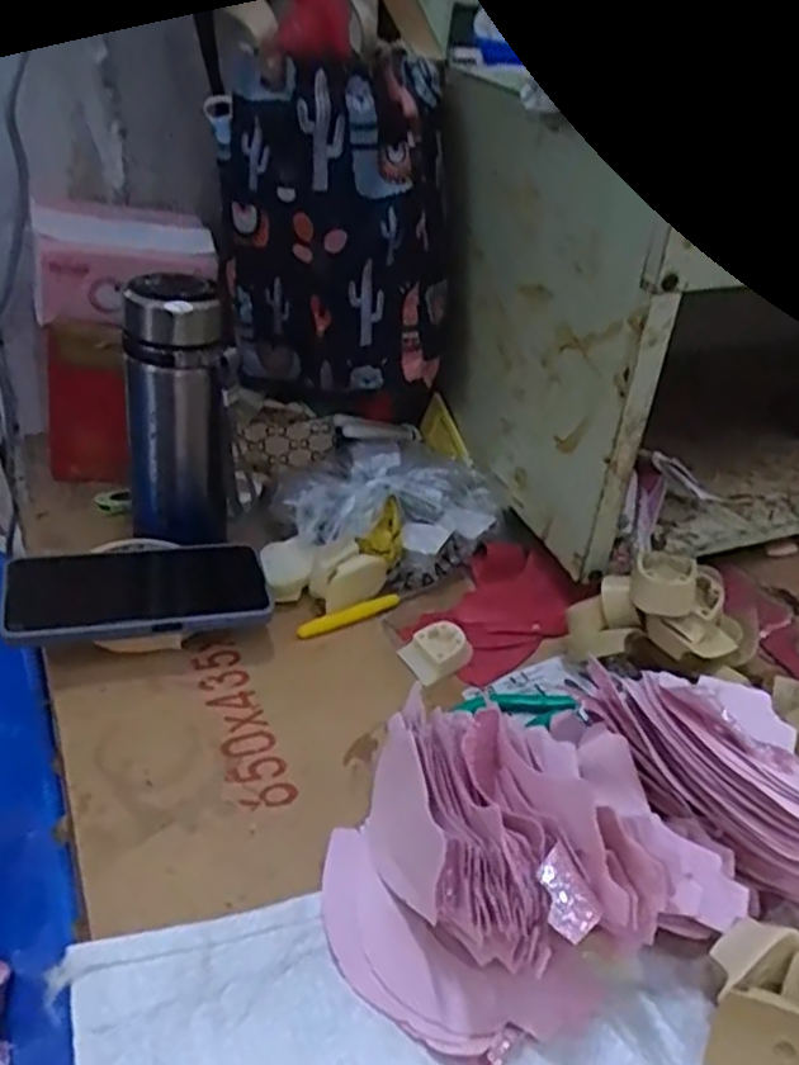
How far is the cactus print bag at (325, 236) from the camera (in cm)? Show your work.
Edge pixels: (328, 58), (335, 410)
Real span parallel to the image plane ≈ 26.6 cm
Apparent span = sqrt((335 - 328)^2 + (410 - 58)^2) = 352 px
Focal length ≈ 830 px
Depth = focal length * real span / apparent span = 830 * 26.6 / 352 = 62.7 cm
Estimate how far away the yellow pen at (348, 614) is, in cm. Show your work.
Edge pixels: (297, 634), (400, 599)
Real span parallel to the image plane ≈ 7.7 cm
Apparent span = sqrt((400 - 297)^2 + (634 - 599)^2) = 109 px
Depth = focal length * real span / apparent span = 830 * 7.7 / 109 = 58.6 cm
